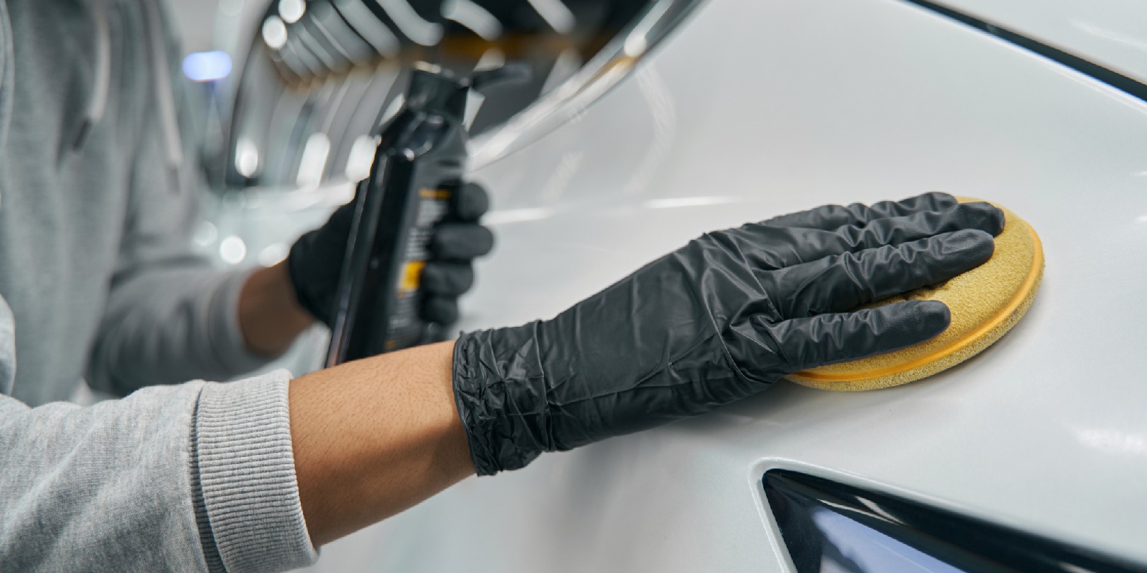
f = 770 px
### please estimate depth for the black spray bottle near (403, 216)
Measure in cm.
42.3 centimetres, roughly.

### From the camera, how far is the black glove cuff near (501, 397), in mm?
Roughly 322 millimetres from the viewpoint.

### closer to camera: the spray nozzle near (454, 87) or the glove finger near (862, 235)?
The glove finger sits closer.

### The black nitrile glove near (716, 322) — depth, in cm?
About 29.9 centimetres from the camera.

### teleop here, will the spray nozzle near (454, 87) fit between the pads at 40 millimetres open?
Yes.

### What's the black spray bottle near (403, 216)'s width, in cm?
That'd be about 4.6 centimetres.

